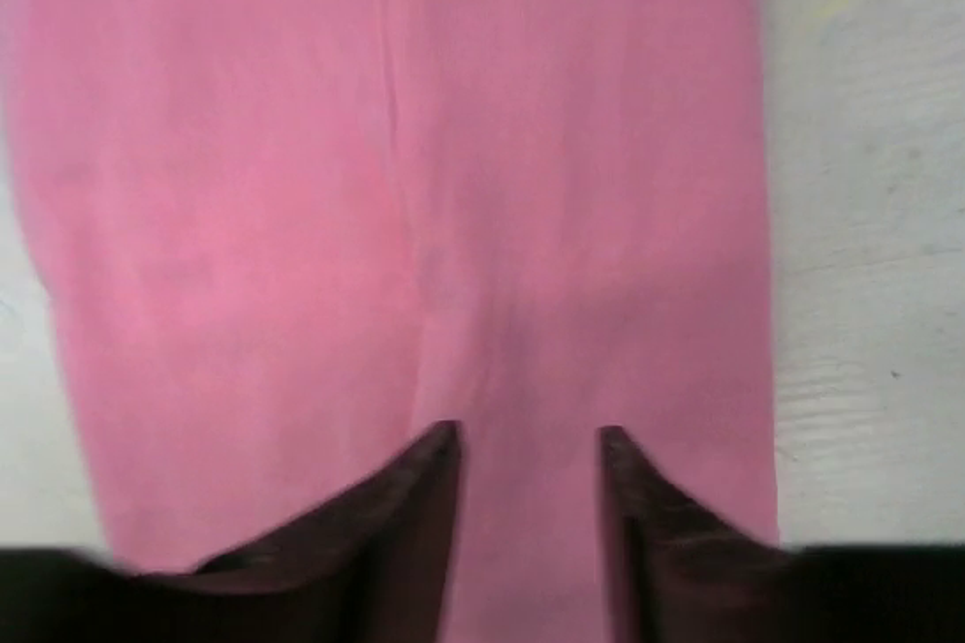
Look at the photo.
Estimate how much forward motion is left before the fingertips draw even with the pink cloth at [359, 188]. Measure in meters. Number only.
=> 0.085
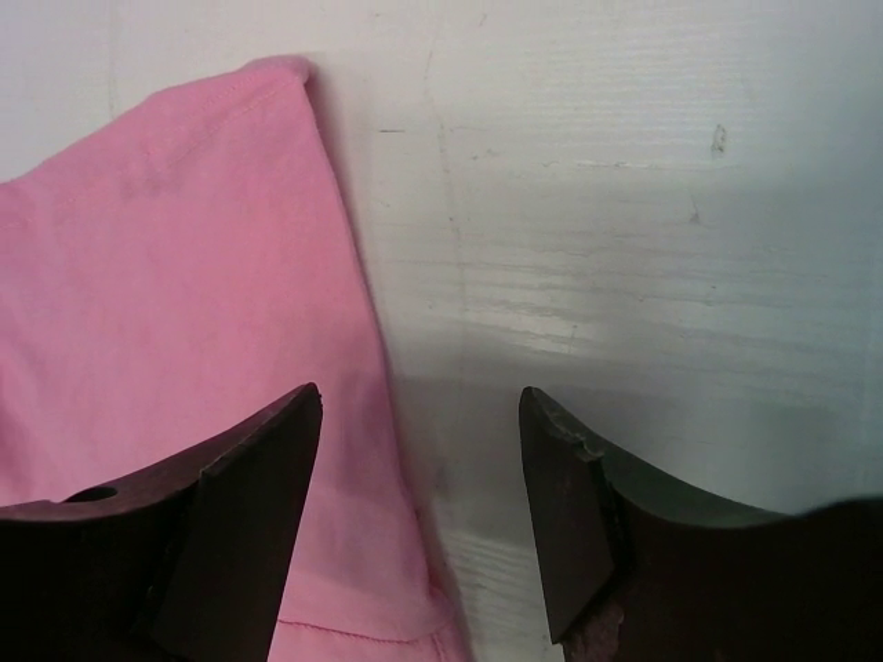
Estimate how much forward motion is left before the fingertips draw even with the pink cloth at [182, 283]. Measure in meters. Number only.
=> 0.048
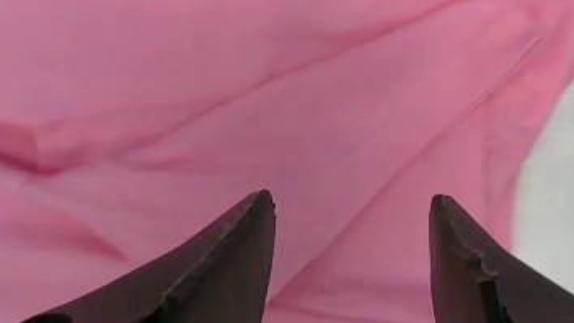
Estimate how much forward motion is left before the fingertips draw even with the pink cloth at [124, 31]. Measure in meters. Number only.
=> 0.123
